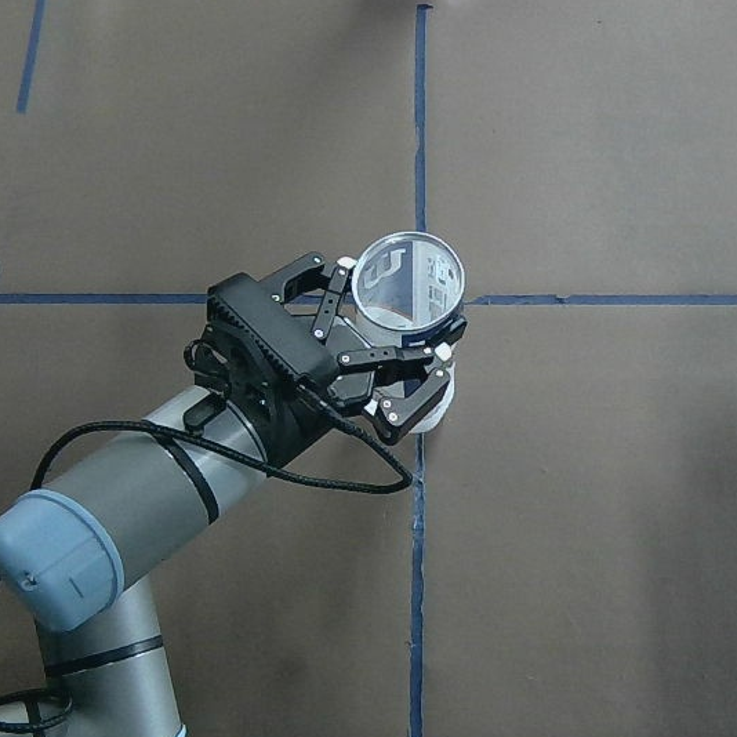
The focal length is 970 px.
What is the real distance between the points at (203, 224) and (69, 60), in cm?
23.9
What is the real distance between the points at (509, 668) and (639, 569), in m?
0.138
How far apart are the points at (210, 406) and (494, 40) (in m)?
0.610
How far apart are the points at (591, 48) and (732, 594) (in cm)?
57.1
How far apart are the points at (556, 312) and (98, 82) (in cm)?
52.1
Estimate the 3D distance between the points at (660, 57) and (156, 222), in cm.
53.6
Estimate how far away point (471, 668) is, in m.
0.783
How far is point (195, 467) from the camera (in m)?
0.553
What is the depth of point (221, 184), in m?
0.940
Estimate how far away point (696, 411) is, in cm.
86.1
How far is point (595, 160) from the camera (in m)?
0.951
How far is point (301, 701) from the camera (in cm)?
76.8
